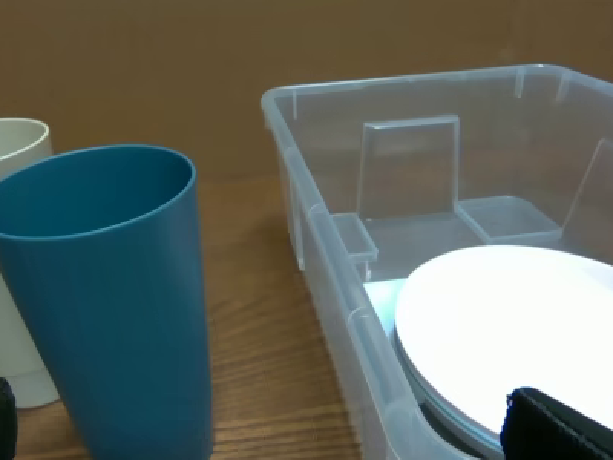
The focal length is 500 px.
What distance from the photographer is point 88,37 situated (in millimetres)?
513

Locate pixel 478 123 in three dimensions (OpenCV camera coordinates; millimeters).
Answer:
(160, -100, 481)

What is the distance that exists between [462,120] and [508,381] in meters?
0.264

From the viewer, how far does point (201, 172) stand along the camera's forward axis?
0.611 meters

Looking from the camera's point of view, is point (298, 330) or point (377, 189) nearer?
point (298, 330)

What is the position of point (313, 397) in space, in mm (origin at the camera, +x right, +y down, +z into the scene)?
(4, 105, 314)

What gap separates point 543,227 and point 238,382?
1.072ft

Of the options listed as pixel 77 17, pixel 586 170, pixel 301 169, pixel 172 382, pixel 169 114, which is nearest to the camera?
pixel 172 382

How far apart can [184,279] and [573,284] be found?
0.928 feet

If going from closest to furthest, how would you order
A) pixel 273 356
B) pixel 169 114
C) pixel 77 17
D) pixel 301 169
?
1. pixel 301 169
2. pixel 273 356
3. pixel 77 17
4. pixel 169 114

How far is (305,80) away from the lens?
0.584 meters

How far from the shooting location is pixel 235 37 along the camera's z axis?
54.5 cm

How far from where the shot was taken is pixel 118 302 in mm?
182

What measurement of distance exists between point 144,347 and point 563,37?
24.97 inches

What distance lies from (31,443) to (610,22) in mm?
738

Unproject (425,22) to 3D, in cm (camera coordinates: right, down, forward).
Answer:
(13.5, -23.8, 58.2)

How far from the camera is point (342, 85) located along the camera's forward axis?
445 millimetres

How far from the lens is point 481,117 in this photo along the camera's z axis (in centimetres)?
47.9

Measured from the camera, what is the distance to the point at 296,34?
55.7 centimetres

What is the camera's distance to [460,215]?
0.507m

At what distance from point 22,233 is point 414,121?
354mm

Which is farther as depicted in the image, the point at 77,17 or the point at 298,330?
the point at 77,17

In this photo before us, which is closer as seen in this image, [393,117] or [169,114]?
[393,117]
